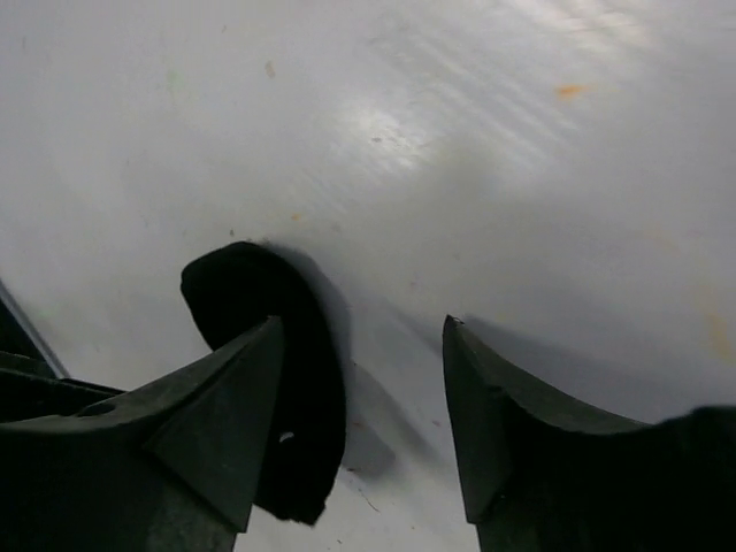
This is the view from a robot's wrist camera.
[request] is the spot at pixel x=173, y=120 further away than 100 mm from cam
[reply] yes
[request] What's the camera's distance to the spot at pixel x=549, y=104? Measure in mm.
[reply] 116 mm
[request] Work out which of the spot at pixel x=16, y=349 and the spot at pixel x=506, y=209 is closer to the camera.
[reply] the spot at pixel x=506, y=209
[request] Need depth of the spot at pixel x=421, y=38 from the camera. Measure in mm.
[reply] 130 mm
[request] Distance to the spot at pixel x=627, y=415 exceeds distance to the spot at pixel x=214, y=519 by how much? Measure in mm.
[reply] 39 mm
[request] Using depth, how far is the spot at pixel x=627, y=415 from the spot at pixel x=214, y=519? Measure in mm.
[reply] 111 mm
